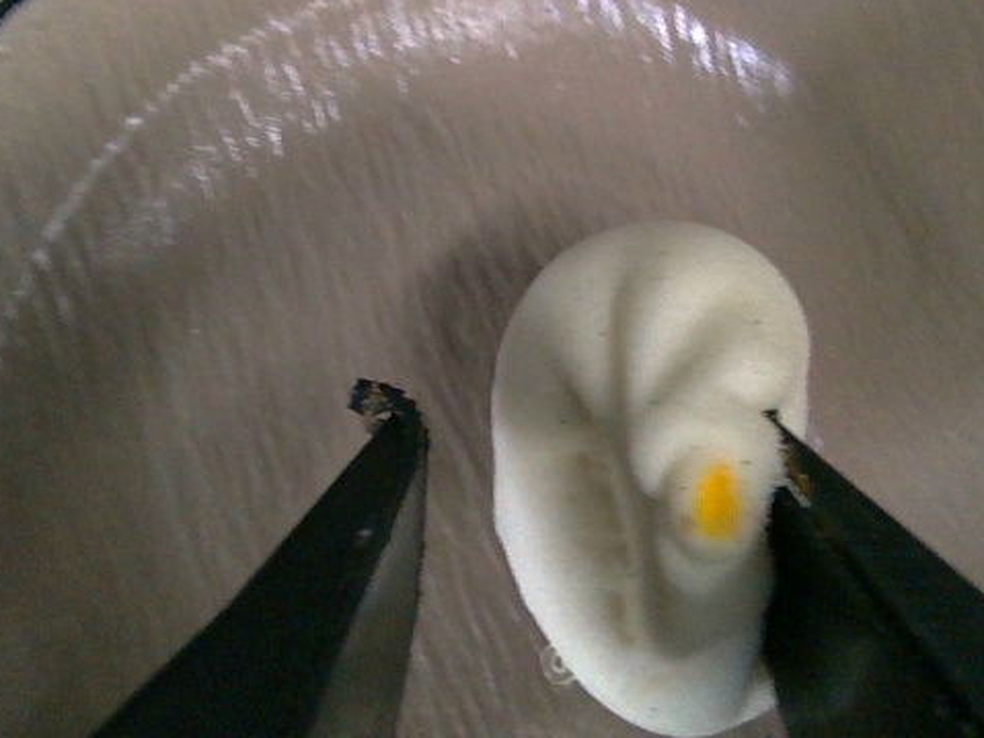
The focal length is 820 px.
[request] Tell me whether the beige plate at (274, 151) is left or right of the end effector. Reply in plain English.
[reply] Hmm, left.
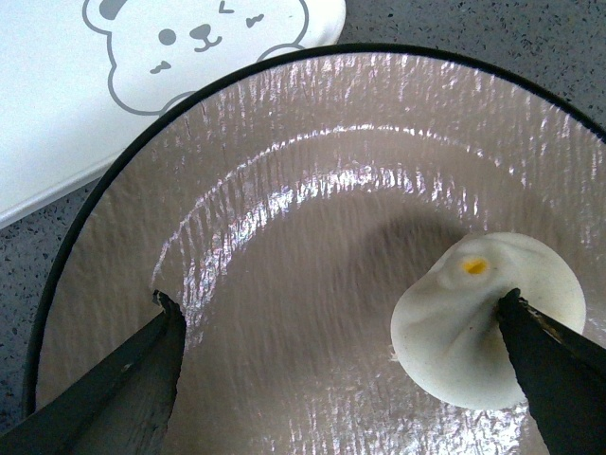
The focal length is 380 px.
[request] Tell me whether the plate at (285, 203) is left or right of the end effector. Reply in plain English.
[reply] Hmm, left.
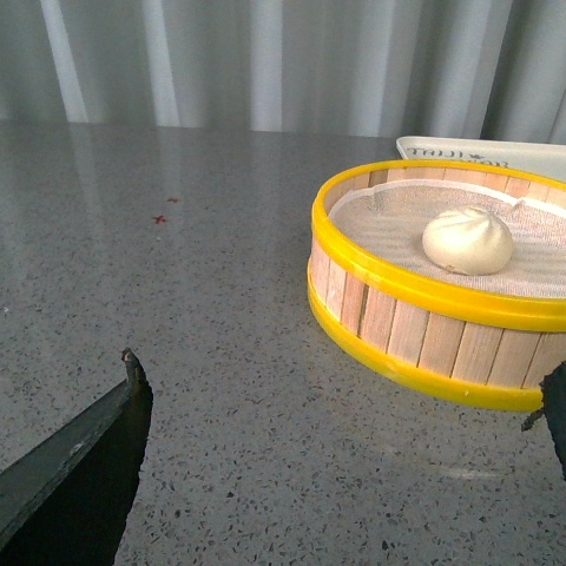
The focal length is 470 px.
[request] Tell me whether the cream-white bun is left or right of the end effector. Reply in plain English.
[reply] Hmm, right.
